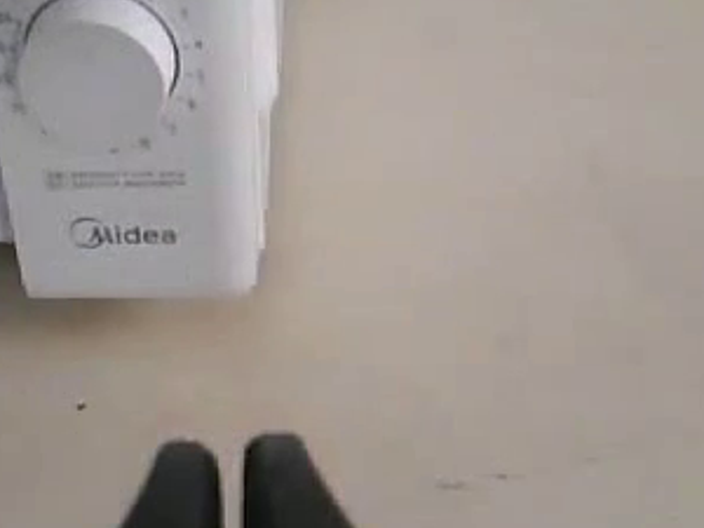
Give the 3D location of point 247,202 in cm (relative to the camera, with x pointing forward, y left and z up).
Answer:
(37.4, 3.4, 2.0)

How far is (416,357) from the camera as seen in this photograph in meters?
0.40

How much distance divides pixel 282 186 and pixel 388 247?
6.0 cm

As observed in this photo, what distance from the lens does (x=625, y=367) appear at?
39.3cm

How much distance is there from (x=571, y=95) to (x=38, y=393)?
283 mm

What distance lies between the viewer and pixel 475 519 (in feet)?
1.12

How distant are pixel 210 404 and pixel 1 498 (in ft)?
0.24

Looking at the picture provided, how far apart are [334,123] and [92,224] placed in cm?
17.5

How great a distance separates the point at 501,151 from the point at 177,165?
7.37 inches

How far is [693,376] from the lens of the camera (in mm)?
389

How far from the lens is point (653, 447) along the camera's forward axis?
36.5cm

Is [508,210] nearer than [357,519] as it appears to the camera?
No

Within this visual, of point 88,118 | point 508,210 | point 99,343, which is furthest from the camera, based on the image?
point 508,210

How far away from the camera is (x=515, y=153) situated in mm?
497

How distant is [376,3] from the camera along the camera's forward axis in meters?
0.61

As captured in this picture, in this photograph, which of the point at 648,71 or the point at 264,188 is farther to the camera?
the point at 648,71

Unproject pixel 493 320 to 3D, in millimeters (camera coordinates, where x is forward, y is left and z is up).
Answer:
(410, -49, -19)

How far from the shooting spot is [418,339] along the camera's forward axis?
0.40 meters

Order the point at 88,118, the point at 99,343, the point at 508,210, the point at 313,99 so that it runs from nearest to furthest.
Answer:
1. the point at 88,118
2. the point at 99,343
3. the point at 508,210
4. the point at 313,99

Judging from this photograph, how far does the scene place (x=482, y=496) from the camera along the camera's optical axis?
347mm

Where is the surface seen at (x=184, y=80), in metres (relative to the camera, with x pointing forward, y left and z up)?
(0.337, 0.049, 0.054)

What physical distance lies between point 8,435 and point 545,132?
26.7 cm

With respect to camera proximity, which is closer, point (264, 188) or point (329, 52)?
point (264, 188)
